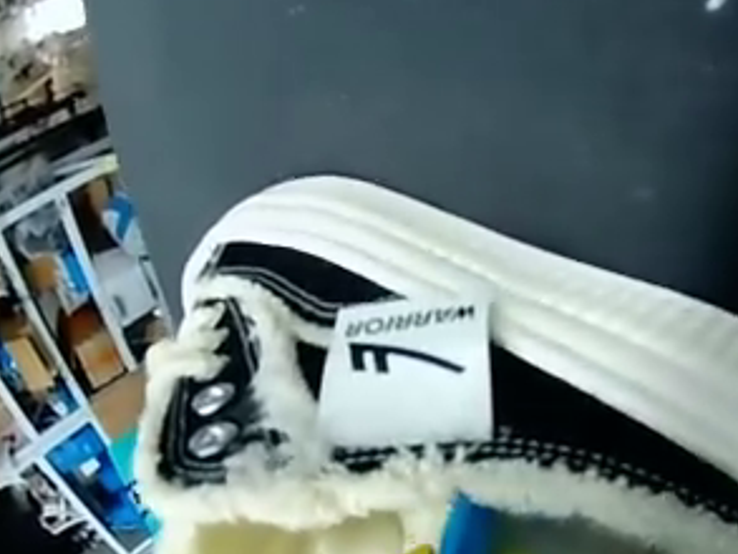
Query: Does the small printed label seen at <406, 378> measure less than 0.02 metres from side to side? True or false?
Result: False
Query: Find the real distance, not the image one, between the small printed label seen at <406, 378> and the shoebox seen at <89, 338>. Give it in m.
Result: 2.87 metres
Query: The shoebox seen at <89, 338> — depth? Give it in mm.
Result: 2289 millimetres
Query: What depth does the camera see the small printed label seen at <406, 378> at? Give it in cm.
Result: 11 centimetres
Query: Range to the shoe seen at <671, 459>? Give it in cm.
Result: 8 centimetres
